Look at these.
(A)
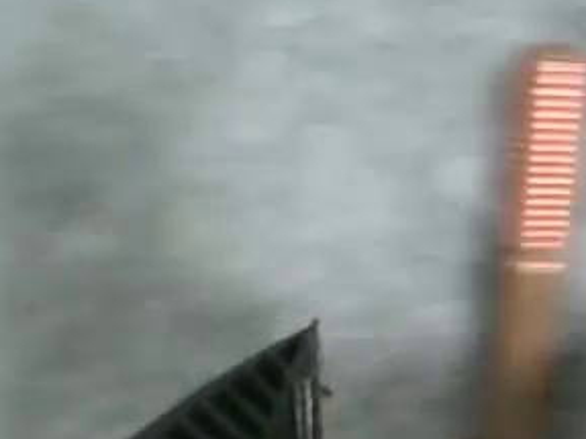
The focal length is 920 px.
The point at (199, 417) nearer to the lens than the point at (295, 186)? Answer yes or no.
yes
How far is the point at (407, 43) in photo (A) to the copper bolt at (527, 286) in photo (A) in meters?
0.040m
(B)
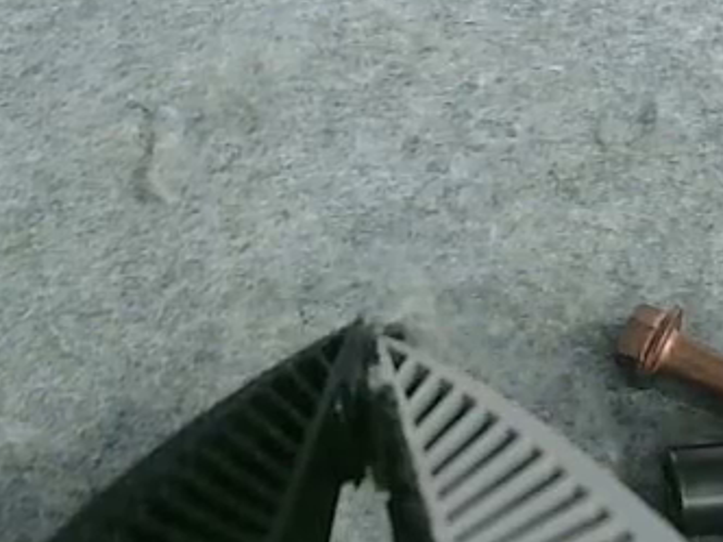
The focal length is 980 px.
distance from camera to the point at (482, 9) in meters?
0.318m
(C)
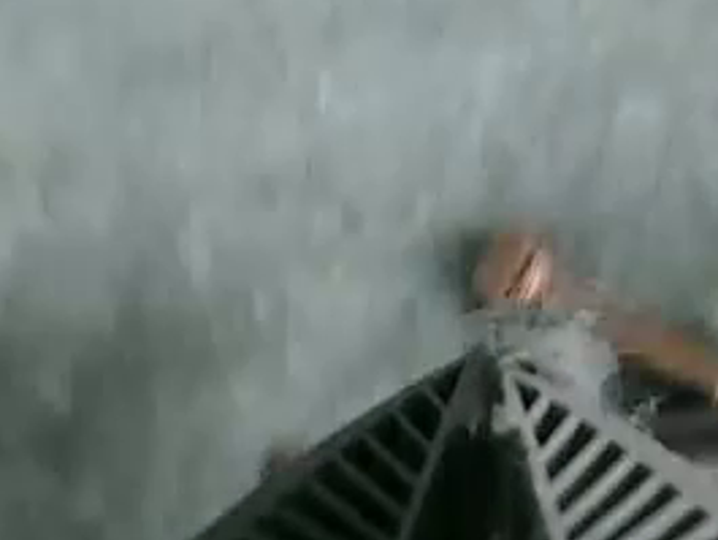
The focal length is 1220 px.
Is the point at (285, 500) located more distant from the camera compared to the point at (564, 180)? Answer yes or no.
no
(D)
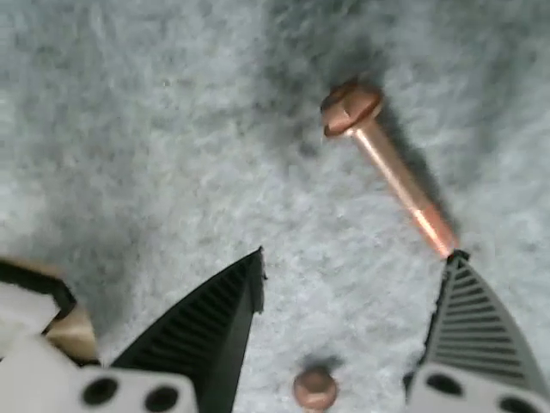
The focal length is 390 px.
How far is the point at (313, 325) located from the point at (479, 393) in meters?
0.103m
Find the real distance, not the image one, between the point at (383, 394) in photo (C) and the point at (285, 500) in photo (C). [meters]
0.100m
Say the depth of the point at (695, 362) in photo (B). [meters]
0.210m
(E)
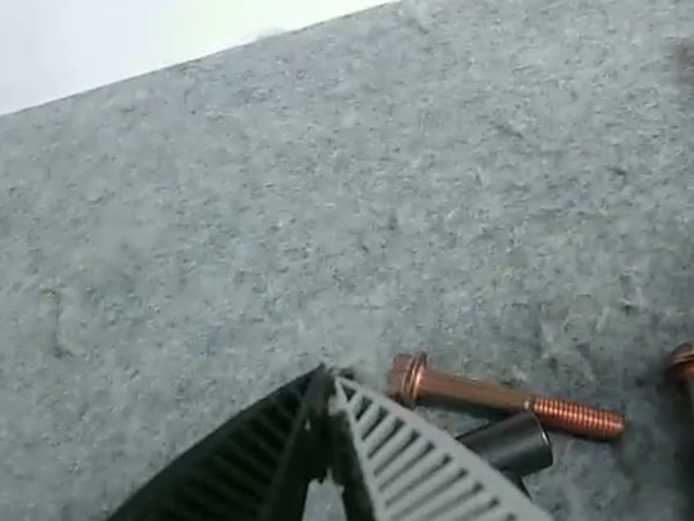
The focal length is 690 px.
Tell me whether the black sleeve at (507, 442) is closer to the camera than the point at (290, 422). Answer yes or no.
no
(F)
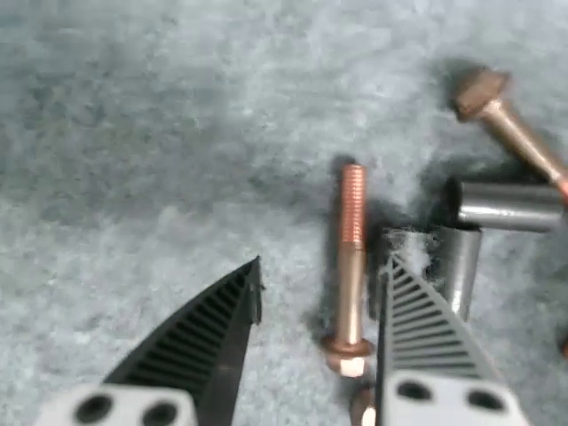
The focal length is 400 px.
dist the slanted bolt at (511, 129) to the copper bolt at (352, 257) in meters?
0.067m
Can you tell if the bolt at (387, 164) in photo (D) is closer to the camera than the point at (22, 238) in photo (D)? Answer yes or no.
yes
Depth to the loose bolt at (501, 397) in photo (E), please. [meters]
0.214m
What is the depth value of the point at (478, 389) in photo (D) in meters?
0.071m
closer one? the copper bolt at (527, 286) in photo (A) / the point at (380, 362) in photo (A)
the copper bolt at (527, 286) in photo (A)
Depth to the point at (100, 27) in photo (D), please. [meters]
0.123m
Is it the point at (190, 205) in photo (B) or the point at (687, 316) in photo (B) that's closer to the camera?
the point at (687, 316) in photo (B)
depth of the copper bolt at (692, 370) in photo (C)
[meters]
0.201m
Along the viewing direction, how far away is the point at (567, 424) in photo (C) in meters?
0.113m
